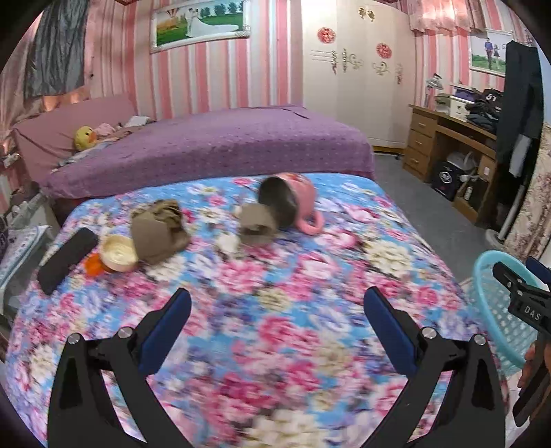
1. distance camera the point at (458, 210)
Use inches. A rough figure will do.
52 in
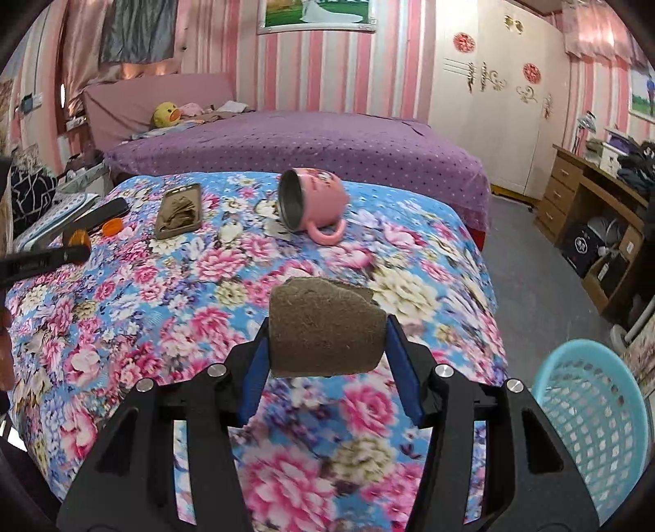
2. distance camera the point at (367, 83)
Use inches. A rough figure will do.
88 in
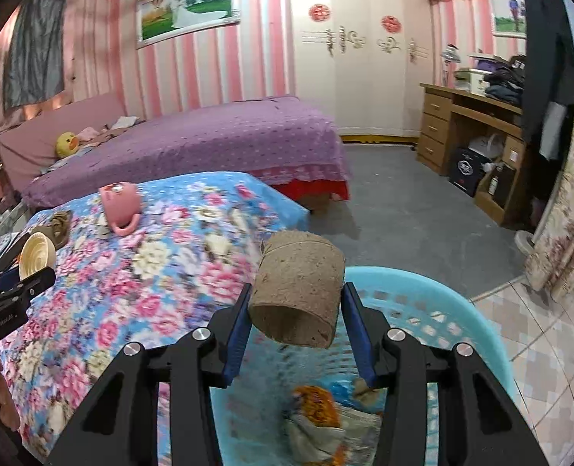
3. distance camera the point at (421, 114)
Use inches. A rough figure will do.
85 in
